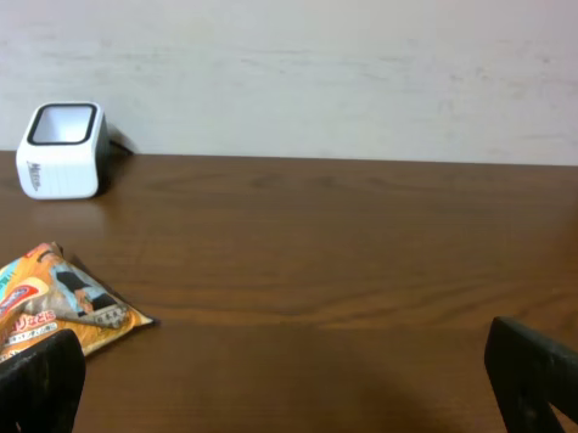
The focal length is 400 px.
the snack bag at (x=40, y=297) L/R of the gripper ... left
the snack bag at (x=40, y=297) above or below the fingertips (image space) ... above
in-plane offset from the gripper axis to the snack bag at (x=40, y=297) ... left: 17.0 cm, then down: 9.7 cm
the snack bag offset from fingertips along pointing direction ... 15.8 cm
